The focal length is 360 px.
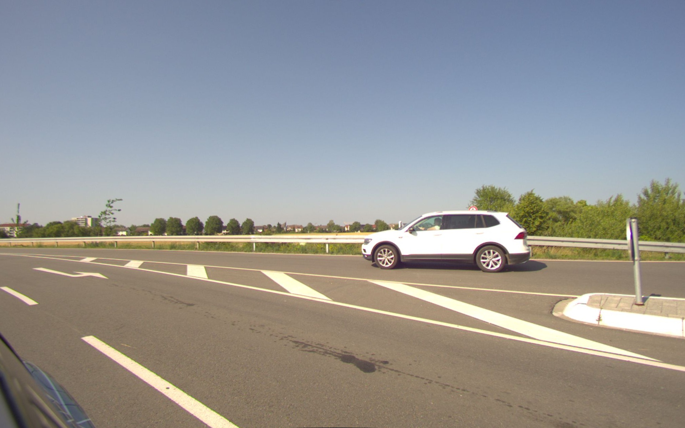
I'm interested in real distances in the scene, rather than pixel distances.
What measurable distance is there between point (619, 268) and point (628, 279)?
6.86 feet

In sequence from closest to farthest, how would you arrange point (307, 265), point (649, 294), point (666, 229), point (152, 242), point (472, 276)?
point (649, 294) → point (472, 276) → point (307, 265) → point (152, 242) → point (666, 229)

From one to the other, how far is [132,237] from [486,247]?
69.1 ft

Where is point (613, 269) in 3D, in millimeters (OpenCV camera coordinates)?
(7066, 1406, 9099)

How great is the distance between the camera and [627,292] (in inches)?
256

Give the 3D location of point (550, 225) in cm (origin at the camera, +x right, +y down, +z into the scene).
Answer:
(536, 31, 894)

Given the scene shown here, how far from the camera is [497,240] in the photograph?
30.0 feet

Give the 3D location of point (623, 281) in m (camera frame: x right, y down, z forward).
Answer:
(6.05, 1.41, 7.51)

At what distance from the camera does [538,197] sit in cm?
2799

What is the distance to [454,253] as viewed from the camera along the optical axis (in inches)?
373

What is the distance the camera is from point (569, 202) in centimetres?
7904

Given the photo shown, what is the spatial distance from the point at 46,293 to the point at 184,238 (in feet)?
40.5

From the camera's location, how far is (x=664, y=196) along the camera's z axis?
2723cm

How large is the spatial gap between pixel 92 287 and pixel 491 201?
63.3 m

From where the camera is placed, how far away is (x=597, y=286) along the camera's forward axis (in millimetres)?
7089

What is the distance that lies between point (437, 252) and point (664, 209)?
28.3 m

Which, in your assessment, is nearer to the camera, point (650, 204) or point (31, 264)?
point (31, 264)

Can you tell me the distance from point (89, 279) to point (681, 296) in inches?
494

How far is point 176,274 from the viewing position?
10.2m

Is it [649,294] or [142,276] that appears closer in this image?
[649,294]

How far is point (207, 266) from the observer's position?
460 inches

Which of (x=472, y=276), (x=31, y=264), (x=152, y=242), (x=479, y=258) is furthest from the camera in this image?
(x=152, y=242)
